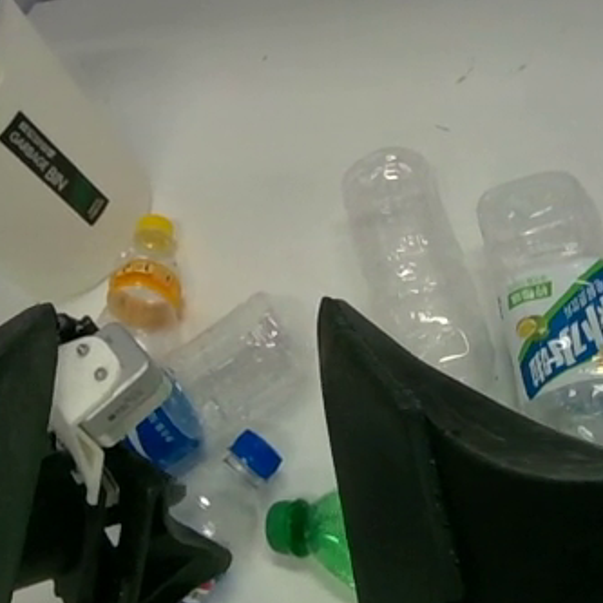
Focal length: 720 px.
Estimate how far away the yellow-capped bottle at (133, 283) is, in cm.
54.8
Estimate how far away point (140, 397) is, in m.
0.31
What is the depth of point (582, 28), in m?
0.54
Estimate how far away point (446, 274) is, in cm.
42.7
